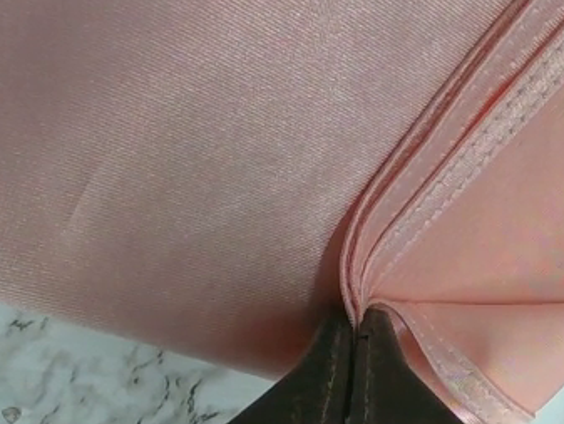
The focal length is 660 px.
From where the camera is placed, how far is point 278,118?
0.407 ft

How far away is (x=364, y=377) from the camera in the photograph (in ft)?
0.328

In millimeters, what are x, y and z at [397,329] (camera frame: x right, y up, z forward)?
(25, -26, 142)

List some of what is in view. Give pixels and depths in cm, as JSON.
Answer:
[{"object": "stacked hems", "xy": [516, 118], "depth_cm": 13.1}]

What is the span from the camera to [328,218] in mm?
136

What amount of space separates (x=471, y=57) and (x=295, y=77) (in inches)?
1.36

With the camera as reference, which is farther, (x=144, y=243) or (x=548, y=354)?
(x=548, y=354)

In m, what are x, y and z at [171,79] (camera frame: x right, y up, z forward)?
(-0.019, 0.023, 0.118)

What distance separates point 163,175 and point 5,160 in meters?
0.026

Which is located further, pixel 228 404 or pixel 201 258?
pixel 228 404

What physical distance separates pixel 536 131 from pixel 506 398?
6.5cm

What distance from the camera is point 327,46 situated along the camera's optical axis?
0.119 m

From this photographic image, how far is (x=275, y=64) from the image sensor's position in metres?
0.120

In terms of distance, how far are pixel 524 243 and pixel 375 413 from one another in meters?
0.074

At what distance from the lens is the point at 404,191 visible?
13.5cm

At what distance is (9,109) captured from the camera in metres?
0.116

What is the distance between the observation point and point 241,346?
0.148m

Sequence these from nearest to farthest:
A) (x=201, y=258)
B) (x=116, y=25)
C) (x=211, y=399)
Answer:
1. (x=116, y=25)
2. (x=201, y=258)
3. (x=211, y=399)
